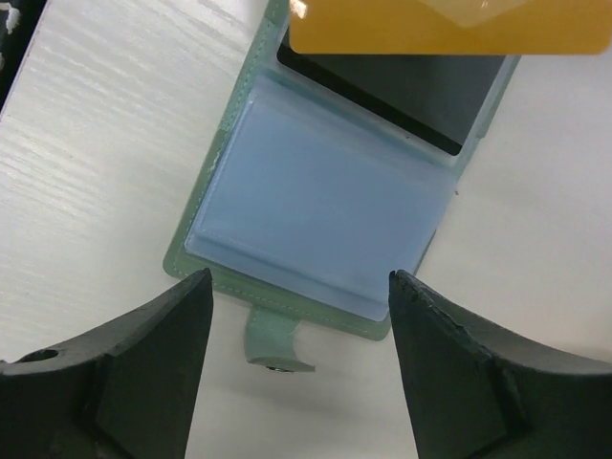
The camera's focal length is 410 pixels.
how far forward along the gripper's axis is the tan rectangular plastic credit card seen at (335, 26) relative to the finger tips About 1.3 in.
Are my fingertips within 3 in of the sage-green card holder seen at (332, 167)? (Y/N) Y
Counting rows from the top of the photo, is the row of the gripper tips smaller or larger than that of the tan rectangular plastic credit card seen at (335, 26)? The row number is larger for the gripper tips.
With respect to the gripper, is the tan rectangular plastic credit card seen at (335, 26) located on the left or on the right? Right, as far as I can tell.
